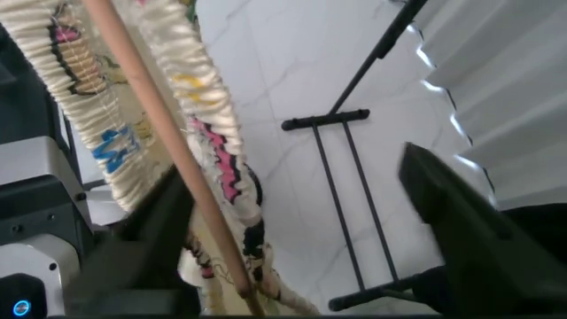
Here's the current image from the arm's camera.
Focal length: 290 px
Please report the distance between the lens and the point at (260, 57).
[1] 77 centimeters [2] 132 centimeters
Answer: [2]
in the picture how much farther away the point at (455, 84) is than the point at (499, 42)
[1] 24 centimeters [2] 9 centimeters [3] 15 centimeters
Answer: [1]
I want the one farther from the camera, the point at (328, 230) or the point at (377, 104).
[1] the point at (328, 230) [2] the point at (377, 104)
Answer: [2]
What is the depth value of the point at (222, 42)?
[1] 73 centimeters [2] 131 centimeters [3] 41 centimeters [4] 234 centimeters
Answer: [2]
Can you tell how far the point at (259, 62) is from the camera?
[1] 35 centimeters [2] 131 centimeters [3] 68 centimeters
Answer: [2]
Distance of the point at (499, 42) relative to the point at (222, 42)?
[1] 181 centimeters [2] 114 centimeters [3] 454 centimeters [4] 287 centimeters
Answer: [2]
